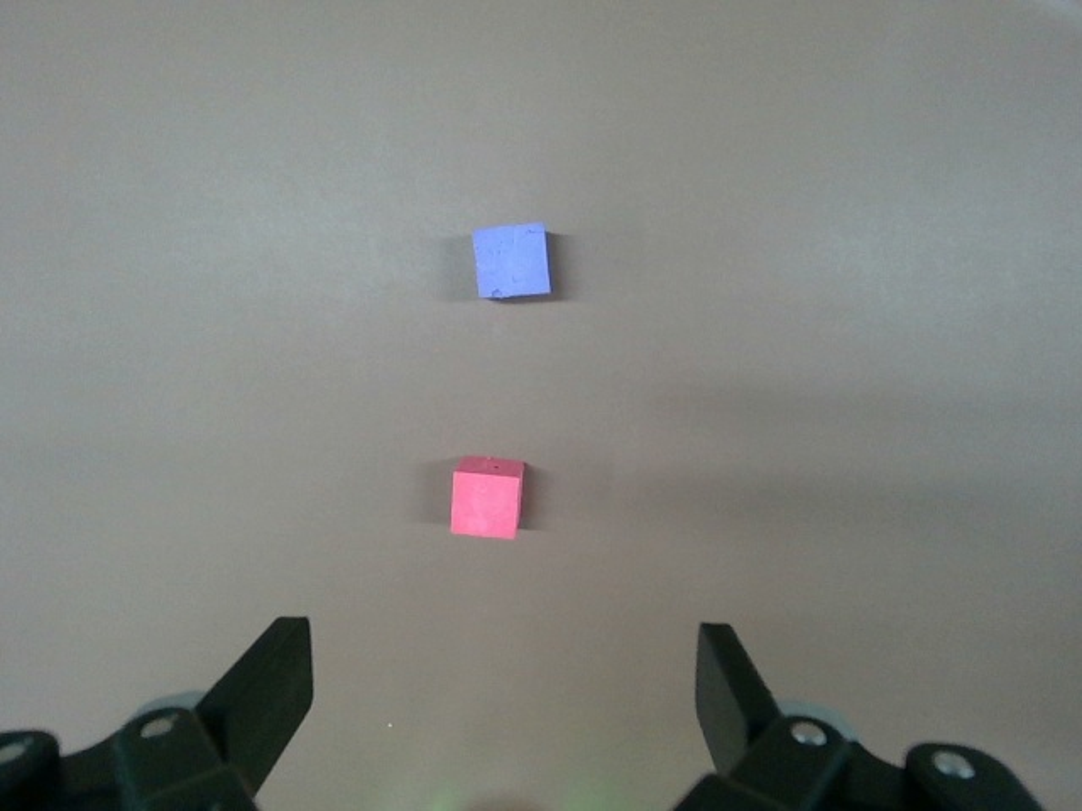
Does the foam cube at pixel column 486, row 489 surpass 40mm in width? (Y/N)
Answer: Y
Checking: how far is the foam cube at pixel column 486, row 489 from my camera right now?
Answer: about 592mm
